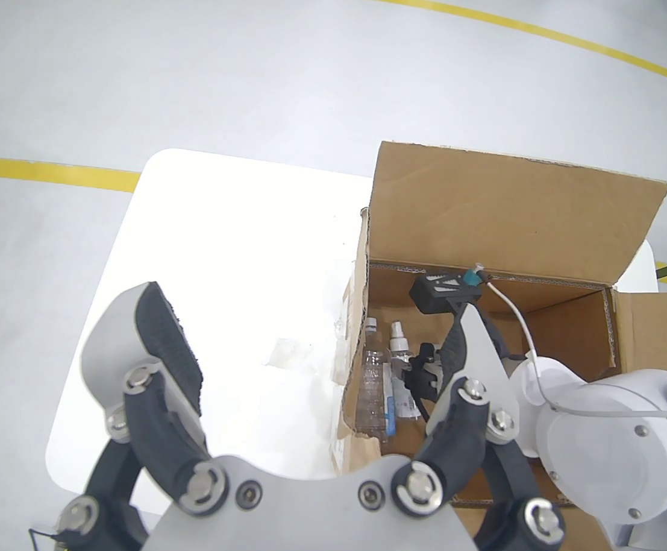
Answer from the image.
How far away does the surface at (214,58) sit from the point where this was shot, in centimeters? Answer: It's roughly 140.7cm from the lens.
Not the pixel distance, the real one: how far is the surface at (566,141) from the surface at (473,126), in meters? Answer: About 0.477m apart.
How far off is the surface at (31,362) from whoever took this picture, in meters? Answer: Roughly 0.915m from the viewpoint.
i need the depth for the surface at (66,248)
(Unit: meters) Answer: 1.053m.
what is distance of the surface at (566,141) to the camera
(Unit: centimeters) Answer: It's about 143.1cm away.
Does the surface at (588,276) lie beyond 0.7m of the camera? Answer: no
